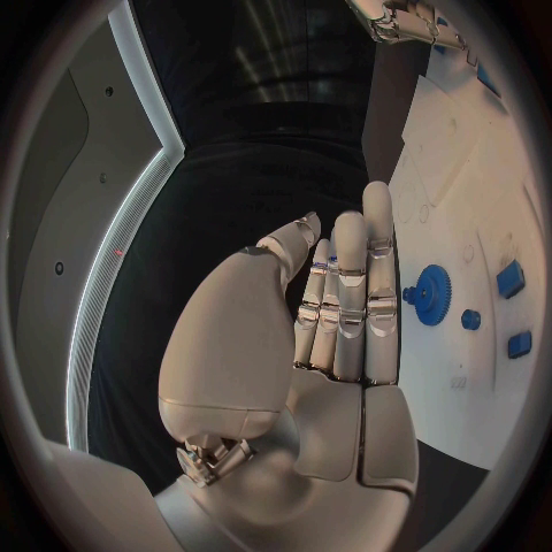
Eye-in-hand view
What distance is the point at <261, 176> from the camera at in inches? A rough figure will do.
37
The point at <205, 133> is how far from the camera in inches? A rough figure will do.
46
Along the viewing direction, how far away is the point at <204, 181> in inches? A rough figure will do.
41
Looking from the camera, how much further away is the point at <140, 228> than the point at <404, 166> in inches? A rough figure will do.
32
